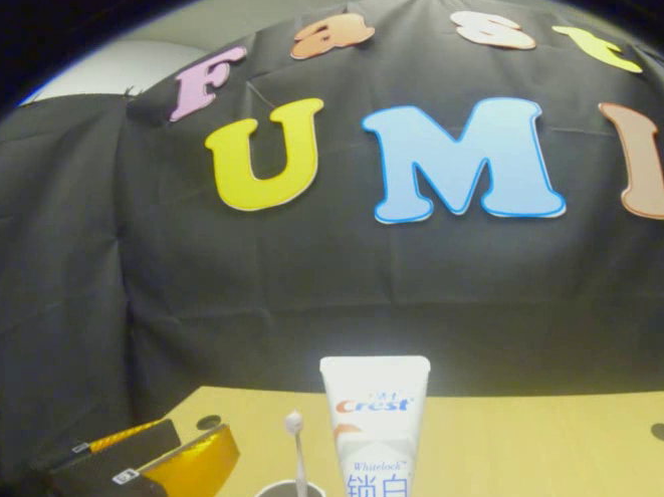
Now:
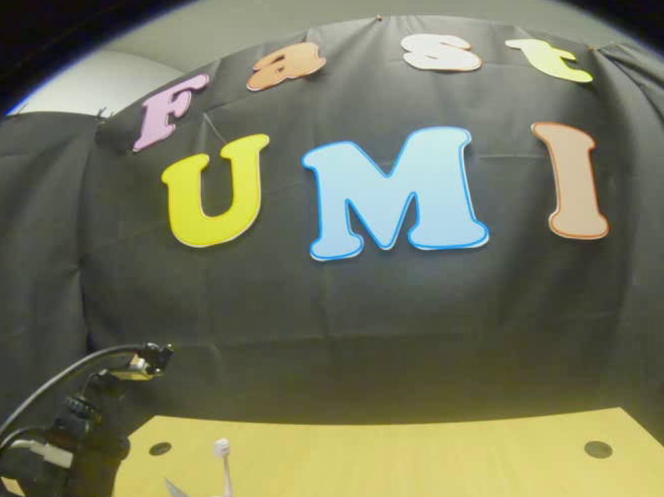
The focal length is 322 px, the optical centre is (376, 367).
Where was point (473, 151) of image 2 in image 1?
[544, 123]
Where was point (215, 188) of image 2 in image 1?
[266, 151]
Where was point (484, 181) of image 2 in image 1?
[556, 153]
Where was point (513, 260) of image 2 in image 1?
[586, 234]
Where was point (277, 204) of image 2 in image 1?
[334, 167]
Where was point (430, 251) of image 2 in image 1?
[505, 218]
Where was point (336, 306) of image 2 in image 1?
[403, 272]
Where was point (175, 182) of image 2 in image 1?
[220, 147]
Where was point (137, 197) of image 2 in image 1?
[178, 165]
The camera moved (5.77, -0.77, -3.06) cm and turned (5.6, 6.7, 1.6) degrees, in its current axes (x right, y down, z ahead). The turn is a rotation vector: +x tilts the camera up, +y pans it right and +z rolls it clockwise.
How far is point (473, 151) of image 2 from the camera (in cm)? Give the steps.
Same point in image 1: (544, 123)
Lens distortion: too large to triangulate
Depth by eye ≈ 47.8 cm
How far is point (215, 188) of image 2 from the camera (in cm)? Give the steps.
Same point in image 1: (266, 151)
Lens distortion: too large to triangulate
Depth by eye ≈ 58.8 cm
